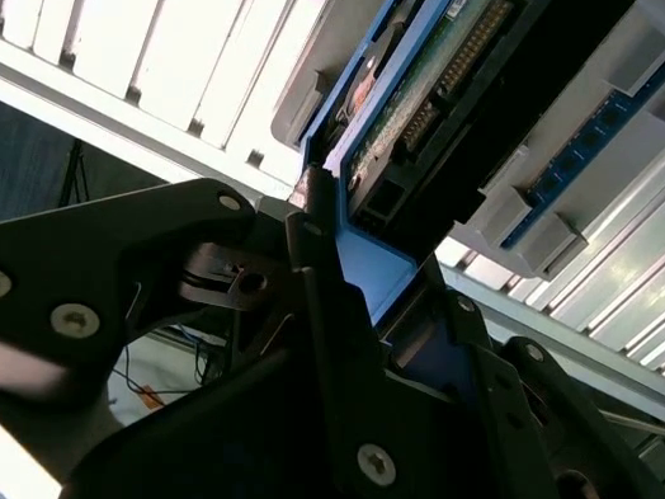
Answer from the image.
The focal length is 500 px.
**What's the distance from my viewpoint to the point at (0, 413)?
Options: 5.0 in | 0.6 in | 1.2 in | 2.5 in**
2.5 in

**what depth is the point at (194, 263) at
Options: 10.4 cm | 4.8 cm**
10.4 cm

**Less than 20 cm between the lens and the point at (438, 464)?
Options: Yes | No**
Yes

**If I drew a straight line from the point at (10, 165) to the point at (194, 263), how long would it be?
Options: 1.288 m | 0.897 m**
1.288 m

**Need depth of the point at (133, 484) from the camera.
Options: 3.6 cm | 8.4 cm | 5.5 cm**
5.5 cm

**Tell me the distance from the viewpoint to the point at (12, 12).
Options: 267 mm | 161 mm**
267 mm

